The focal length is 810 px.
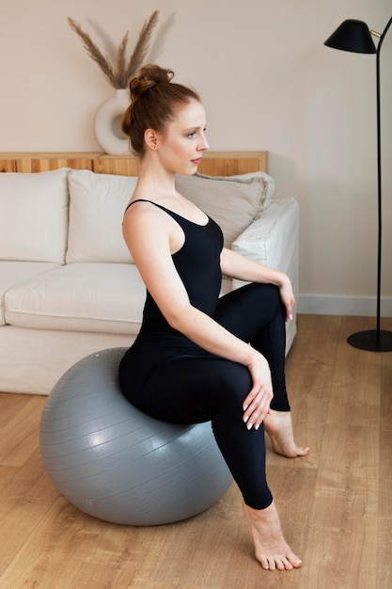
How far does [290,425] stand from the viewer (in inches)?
103

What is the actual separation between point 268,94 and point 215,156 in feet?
1.32

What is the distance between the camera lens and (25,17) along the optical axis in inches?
160

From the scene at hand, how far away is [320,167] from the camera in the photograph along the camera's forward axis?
12.9ft

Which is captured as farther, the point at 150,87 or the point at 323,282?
the point at 323,282

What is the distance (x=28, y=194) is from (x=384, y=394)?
1789 millimetres

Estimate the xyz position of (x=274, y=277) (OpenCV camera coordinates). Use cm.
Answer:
(23, -5, 244)

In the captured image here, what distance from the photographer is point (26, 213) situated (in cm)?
364

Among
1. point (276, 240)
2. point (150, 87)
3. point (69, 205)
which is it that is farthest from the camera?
point (69, 205)

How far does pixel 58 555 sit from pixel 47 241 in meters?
1.77

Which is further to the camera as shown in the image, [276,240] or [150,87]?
[276,240]

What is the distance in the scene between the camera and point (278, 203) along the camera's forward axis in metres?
3.62

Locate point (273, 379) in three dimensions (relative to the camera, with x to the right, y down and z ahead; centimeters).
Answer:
(24, 26, 249)

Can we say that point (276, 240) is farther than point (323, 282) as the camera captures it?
No

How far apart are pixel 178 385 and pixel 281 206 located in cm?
167

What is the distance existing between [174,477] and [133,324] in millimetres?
948

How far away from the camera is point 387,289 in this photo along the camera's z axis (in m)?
4.04

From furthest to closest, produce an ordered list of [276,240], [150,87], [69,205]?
[69,205] → [276,240] → [150,87]

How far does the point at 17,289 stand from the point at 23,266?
37cm

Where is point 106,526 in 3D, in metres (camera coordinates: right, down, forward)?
(-0.25, 0.65, 2.28)

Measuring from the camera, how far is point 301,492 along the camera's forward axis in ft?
7.98

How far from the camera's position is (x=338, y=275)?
407cm

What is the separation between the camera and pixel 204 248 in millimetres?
2172
